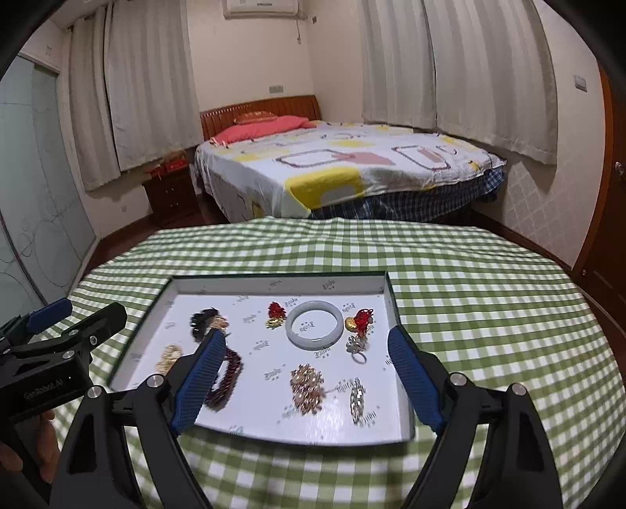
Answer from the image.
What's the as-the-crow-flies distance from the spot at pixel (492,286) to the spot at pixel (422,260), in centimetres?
13.0 centimetres
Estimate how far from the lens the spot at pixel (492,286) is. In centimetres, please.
28.9 centimetres
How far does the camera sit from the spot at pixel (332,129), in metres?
1.669 metres
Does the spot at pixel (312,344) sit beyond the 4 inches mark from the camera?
Yes
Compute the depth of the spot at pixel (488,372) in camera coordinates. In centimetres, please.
19.0 centimetres
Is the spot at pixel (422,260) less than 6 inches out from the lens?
No
